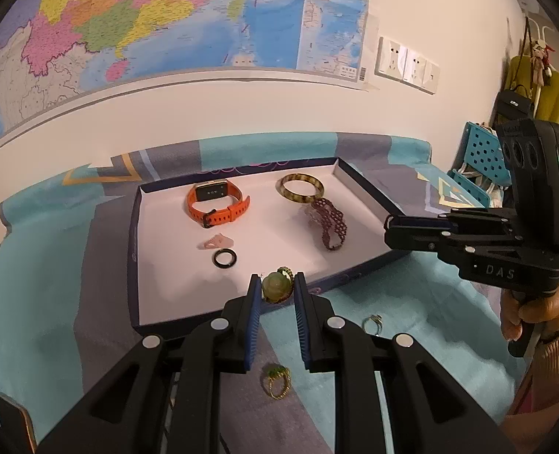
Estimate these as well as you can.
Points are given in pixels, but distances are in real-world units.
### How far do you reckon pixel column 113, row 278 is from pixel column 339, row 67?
45.8cm

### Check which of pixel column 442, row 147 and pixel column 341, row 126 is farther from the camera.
pixel column 442, row 147

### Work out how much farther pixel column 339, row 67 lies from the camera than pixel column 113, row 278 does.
14.9cm

